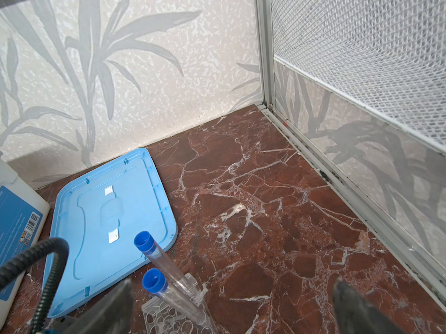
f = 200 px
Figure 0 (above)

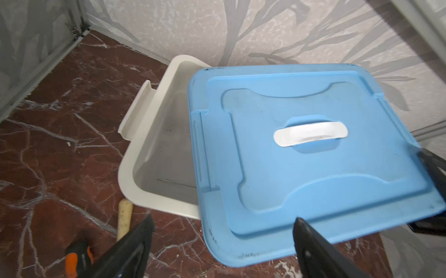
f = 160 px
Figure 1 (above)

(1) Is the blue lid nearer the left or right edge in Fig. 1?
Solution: right
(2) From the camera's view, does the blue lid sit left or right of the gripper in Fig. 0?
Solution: left
